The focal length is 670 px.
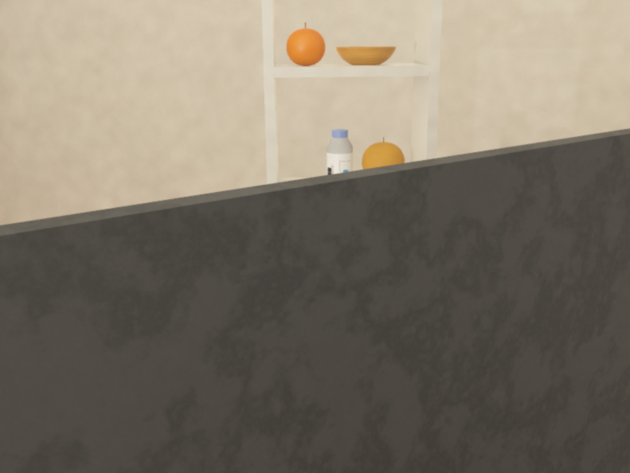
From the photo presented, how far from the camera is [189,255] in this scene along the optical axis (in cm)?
36.2

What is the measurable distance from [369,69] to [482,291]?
681 mm

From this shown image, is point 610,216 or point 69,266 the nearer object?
point 69,266

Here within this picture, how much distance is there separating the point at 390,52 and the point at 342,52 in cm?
8.5

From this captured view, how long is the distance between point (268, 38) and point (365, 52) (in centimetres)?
16.6

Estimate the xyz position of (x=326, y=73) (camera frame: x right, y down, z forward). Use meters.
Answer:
(0.019, -0.274, 1.128)

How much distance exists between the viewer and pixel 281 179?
1.312m

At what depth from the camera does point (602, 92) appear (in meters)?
2.663

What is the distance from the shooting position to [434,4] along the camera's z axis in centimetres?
110.3

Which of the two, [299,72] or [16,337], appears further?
[299,72]

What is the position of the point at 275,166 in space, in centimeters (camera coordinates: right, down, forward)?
(-6.9, -12.3, 116.8)

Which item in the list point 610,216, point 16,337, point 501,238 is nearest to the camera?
point 16,337

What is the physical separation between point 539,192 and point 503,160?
0.195ft

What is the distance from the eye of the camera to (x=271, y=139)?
115.5 cm

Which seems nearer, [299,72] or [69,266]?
[69,266]

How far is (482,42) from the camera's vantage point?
2791 mm

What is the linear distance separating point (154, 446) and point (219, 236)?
12.3 centimetres

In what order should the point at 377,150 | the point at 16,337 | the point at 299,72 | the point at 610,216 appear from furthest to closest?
the point at 377,150, the point at 299,72, the point at 610,216, the point at 16,337

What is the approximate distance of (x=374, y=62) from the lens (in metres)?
1.168

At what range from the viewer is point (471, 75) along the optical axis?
9.326 ft

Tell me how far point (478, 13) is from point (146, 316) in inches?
106.65

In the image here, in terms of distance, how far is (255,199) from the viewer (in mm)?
381

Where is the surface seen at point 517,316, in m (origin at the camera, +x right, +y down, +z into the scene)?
(0.172, 0.068, 0.570)
